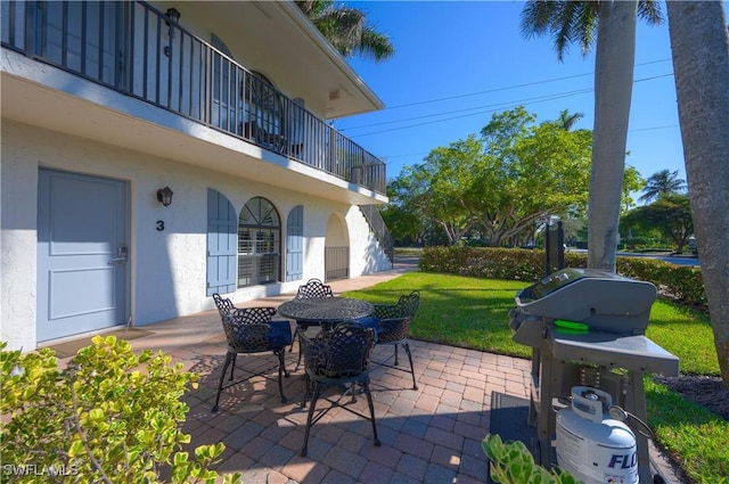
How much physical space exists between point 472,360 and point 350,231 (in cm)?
760

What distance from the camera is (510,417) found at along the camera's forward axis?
2.60 m

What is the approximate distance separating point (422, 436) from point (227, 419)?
1630mm

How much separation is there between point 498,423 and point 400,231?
25.7 m

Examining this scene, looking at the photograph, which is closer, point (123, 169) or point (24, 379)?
point (24, 379)

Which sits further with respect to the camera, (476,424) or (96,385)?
(476,424)

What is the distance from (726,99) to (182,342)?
266 inches

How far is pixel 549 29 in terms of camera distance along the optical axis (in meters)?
9.02

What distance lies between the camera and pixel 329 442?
226cm

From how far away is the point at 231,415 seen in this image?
8.46 feet

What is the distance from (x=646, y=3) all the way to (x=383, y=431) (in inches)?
542

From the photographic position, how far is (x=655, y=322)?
19.1 ft

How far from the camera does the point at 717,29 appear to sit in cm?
283

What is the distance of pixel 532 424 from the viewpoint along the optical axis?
2486 millimetres

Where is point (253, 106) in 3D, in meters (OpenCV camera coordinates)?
(-2.51, -3.06, 6.68)

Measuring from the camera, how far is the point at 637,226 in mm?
38812

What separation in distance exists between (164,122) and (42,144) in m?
1.51

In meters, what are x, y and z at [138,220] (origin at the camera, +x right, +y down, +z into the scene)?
(-3.57, -0.34, 4.67)

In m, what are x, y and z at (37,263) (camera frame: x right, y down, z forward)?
(-4.06, 0.27, 3.66)

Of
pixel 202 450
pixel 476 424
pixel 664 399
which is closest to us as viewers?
pixel 202 450

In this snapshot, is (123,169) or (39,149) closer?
(39,149)

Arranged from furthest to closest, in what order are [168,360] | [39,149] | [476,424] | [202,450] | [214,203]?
[214,203] → [39,149] → [476,424] → [168,360] → [202,450]

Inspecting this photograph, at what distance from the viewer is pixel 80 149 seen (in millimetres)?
3990
